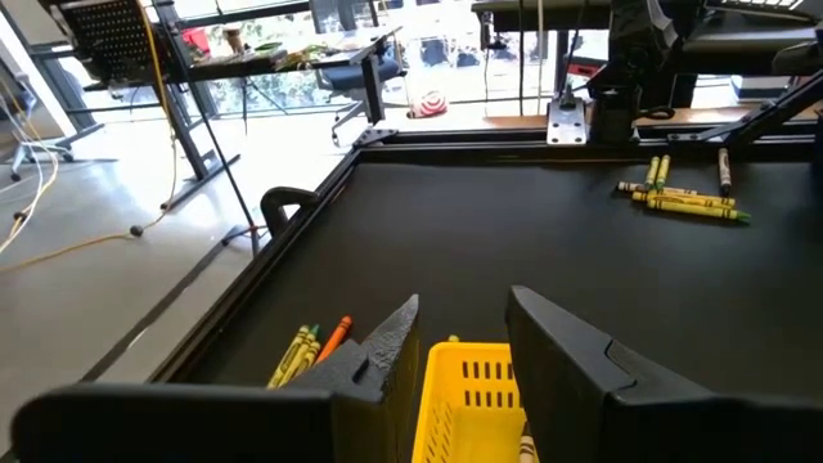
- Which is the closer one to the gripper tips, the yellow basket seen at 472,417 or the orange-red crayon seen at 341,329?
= yellow basket
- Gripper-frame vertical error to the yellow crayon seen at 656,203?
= 6.4 cm down
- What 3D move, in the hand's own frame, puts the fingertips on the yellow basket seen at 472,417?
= 2.8 cm to the right / 15.4 cm down / 12.4 cm forward
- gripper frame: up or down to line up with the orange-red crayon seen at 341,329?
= down
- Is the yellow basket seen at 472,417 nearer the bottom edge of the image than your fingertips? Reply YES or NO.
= YES
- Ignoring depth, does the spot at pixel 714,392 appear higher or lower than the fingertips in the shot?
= lower
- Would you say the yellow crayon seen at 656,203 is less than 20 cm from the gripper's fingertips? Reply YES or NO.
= NO
